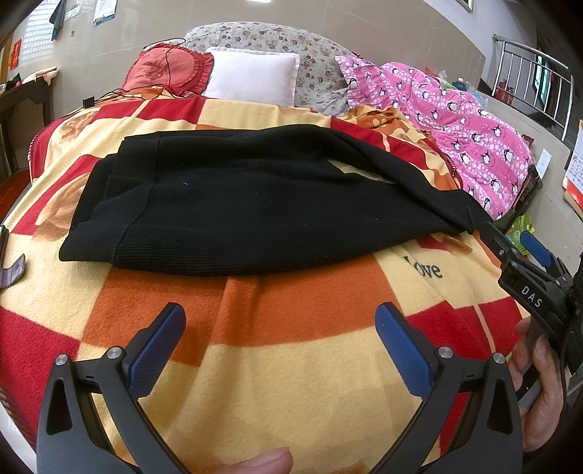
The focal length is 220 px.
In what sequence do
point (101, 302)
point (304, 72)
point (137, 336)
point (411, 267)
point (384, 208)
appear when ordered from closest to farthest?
1. point (137, 336)
2. point (101, 302)
3. point (411, 267)
4. point (384, 208)
5. point (304, 72)

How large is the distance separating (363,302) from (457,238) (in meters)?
0.230

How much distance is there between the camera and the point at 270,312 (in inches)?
5.23

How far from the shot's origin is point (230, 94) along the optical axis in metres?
0.700

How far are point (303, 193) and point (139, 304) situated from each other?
0.575ft

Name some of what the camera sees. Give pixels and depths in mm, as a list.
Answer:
- white pillow (251, 75): 694 mm
- red cushion (171, 67): 623 mm

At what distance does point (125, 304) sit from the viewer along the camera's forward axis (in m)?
0.111

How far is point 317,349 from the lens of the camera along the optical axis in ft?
0.393

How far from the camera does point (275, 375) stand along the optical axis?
104mm

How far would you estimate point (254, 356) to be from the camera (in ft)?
0.360

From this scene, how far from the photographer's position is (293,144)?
0.884 ft

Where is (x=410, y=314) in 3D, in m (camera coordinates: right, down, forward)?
(0.101, 0.059, 0.147)

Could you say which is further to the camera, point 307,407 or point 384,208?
point 384,208

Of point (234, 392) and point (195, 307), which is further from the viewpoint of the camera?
point (195, 307)

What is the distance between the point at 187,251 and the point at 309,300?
8.5 centimetres

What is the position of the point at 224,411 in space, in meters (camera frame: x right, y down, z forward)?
(-0.027, 0.083, 0.083)

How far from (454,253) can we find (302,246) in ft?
0.721

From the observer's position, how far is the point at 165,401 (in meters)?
0.079
